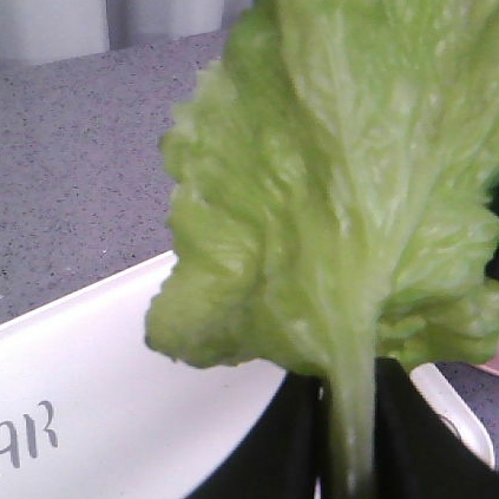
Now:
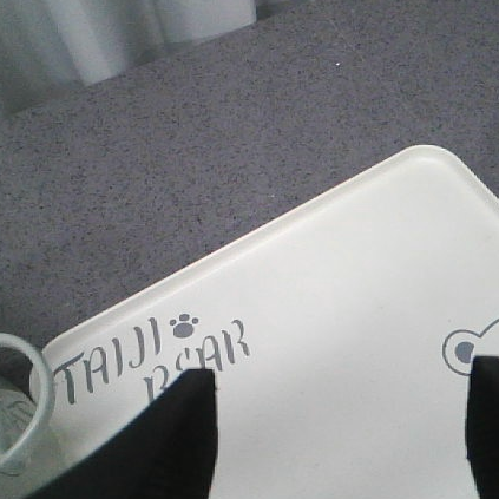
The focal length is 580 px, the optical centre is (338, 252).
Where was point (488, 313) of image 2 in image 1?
hidden
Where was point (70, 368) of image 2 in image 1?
out of view
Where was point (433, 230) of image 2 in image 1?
hidden
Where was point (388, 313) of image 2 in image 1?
[228, 398]
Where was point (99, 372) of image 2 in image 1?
out of view
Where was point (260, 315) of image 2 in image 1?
[70, 398]
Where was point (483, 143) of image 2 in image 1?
hidden
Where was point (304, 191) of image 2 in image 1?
[144, 249]
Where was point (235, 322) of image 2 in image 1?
[36, 406]
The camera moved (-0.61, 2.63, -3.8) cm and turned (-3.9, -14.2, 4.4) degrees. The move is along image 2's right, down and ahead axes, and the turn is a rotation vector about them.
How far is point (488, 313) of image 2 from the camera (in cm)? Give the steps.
In image 1: hidden, so can't triangulate
Estimated depth ≈ 44.0 cm
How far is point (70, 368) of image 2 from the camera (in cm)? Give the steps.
In image 1: out of view, so can't triangulate
Estimated depth ≈ 41.5 cm
